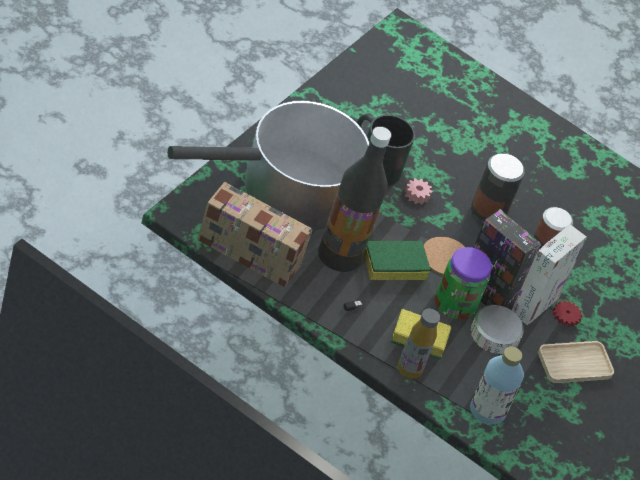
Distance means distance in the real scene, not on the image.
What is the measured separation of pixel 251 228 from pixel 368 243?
0.232 m

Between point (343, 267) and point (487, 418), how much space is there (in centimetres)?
37.1

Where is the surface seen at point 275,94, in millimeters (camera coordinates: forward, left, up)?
(5209, 98, 319)

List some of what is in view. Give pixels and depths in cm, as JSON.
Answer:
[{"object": "box", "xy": [548, 274], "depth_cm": 394.7}]

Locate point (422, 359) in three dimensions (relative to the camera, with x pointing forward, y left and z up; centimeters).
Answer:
(387.1, -16.7, -19.5)

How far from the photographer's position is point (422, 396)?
3.888m

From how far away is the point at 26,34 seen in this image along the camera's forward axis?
16.929 ft

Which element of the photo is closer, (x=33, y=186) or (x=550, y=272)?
(x=550, y=272)

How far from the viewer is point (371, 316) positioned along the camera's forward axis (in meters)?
3.976

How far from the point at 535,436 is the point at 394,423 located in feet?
2.650

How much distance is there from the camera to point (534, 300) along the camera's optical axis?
3.999m

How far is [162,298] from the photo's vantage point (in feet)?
15.571

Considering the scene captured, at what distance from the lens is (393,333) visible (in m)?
3.947

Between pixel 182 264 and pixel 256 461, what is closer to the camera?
pixel 256 461

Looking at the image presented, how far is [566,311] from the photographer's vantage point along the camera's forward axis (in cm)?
407.5

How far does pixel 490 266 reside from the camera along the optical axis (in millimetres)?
3959

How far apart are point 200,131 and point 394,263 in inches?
45.35

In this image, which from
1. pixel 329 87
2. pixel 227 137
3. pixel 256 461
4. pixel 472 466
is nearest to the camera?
pixel 256 461
